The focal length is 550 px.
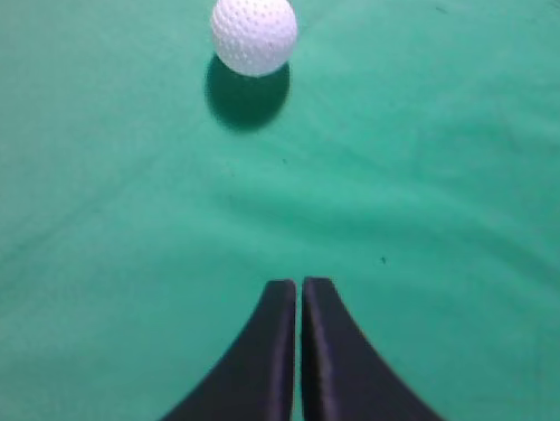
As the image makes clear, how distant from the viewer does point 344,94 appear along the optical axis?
0.265m

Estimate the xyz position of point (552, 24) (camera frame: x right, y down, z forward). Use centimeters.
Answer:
(14.1, -9.6, 27.9)

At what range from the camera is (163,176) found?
0.253 meters

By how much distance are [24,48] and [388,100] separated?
0.176 m

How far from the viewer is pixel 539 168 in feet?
0.864

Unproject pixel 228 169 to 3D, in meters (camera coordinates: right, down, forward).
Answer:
(-0.024, -0.019, 0.255)

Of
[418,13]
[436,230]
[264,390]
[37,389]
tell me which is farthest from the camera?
[418,13]

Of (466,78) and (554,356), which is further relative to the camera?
(466,78)

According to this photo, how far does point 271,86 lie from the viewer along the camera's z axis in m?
0.264

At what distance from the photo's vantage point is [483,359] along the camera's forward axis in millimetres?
245

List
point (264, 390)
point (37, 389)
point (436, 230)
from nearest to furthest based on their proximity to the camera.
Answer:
point (264, 390) → point (37, 389) → point (436, 230)

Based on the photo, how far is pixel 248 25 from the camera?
0.229 m

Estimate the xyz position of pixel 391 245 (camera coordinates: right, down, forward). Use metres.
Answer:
(0.051, 0.016, 0.253)

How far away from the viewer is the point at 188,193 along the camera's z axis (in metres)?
0.252

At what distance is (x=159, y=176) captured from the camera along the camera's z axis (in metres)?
0.253

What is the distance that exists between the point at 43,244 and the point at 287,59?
0.462ft

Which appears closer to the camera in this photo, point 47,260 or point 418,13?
point 47,260

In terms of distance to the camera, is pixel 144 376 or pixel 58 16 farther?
pixel 58 16

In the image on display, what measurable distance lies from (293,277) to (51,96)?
140 millimetres

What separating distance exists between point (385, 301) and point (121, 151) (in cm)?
13.8

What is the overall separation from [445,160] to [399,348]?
9.0cm

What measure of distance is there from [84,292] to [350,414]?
194 millimetres

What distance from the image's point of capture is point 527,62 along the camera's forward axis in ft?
0.898
